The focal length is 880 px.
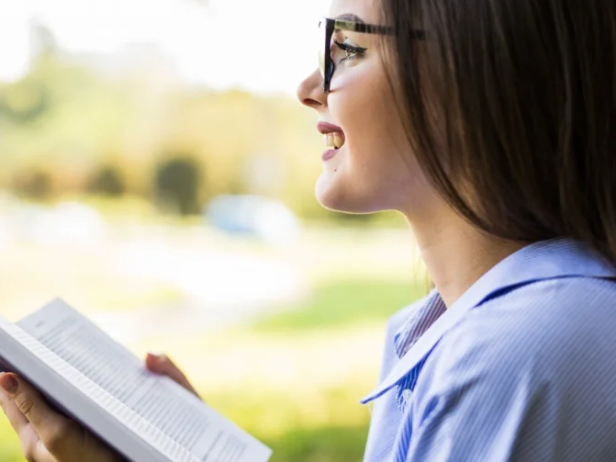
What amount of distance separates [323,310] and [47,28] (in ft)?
21.4

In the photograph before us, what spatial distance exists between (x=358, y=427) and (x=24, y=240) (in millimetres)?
8874

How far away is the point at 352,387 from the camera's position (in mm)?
6396

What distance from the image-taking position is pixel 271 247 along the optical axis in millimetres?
15340

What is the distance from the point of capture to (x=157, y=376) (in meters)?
1.35

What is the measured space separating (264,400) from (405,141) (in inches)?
198

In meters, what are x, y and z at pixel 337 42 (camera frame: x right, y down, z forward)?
(0.04, -0.23, 1.09)

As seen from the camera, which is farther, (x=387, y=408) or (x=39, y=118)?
(x=39, y=118)

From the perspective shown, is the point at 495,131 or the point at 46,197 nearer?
the point at 495,131

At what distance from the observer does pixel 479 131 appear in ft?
3.07

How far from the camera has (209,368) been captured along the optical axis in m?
6.98

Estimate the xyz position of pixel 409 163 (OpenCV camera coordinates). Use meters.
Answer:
(0.12, -0.08, 1.05)

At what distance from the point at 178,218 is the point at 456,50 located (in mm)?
15295

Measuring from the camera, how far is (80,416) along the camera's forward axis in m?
0.91

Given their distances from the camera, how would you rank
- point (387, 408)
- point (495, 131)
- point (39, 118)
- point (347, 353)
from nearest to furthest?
point (495, 131)
point (387, 408)
point (347, 353)
point (39, 118)

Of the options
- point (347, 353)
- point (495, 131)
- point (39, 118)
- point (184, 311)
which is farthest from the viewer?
point (39, 118)

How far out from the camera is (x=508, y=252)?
1.01 m

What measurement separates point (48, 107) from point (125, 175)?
180cm

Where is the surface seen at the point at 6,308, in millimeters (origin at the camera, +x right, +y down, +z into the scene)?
(-3016, 773, 8620)

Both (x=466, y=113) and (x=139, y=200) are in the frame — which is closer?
(x=466, y=113)

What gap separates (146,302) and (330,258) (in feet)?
16.7

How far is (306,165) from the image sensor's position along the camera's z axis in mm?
16084

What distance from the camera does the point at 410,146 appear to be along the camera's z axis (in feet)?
3.37
